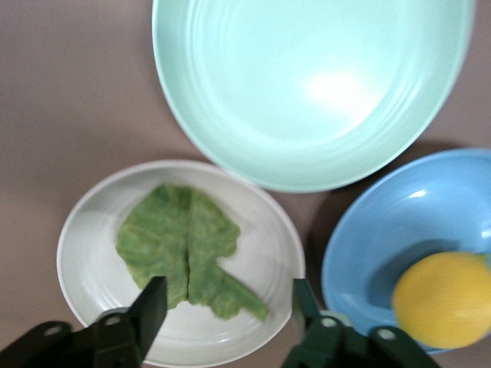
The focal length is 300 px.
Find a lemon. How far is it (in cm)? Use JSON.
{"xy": [442, 295], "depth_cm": 21.4}
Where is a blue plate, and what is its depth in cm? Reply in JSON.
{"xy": [428, 208], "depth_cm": 24.6}
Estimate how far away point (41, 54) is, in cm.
20.7
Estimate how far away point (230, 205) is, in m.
0.236
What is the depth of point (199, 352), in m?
0.282
